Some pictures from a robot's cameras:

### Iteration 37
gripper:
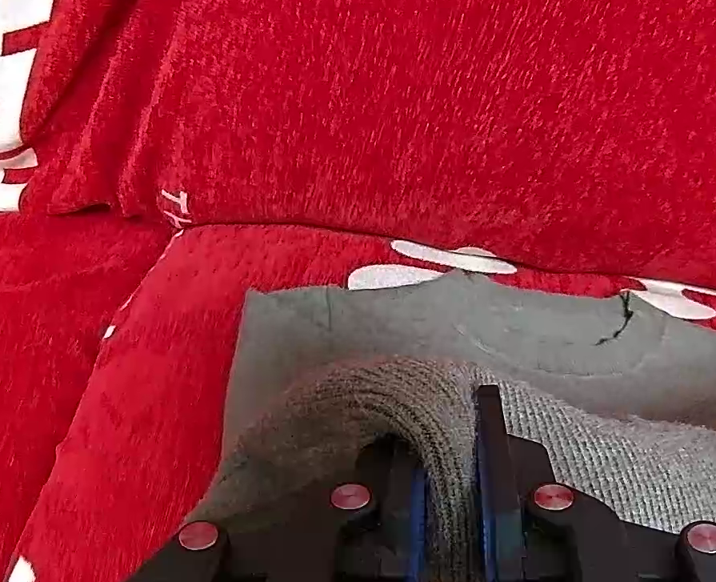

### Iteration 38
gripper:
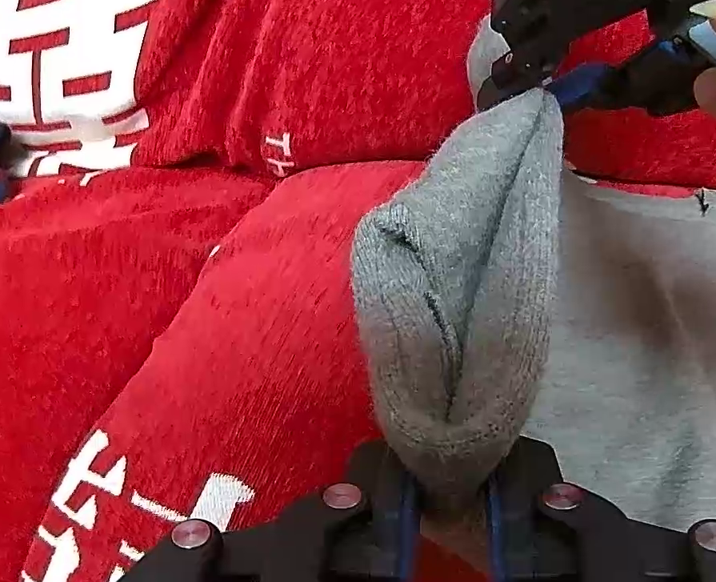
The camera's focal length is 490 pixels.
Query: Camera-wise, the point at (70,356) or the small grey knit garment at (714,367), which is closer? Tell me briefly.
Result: That would be the small grey knit garment at (714,367).
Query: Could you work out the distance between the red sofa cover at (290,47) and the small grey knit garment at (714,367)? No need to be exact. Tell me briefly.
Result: Roughly 38 cm.
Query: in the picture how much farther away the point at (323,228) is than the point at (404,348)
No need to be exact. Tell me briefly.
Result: Roughly 27 cm farther from the camera.
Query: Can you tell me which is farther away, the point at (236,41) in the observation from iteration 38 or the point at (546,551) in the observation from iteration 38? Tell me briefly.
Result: The farther one is the point at (236,41) in the observation from iteration 38.
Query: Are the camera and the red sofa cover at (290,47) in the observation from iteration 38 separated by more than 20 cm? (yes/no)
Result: yes
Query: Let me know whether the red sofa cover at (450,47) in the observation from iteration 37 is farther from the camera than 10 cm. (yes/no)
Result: yes
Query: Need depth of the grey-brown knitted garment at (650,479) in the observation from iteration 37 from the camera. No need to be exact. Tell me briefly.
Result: 11 cm.
